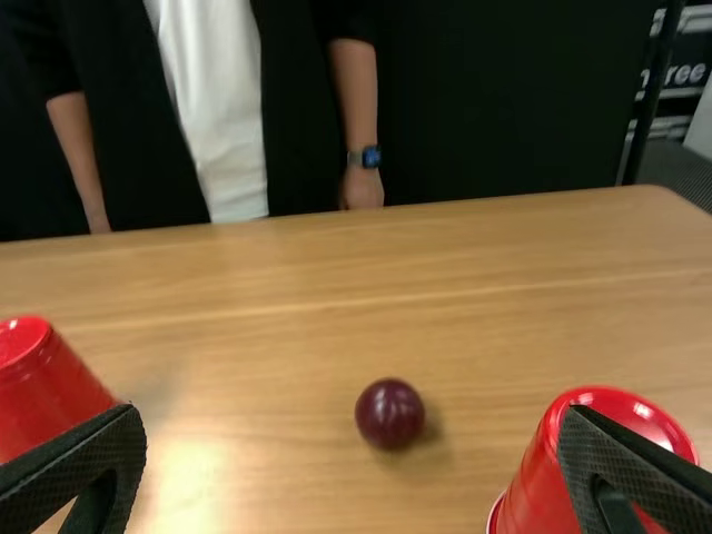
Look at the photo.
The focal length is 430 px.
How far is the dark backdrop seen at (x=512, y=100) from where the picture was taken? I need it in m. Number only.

0.828

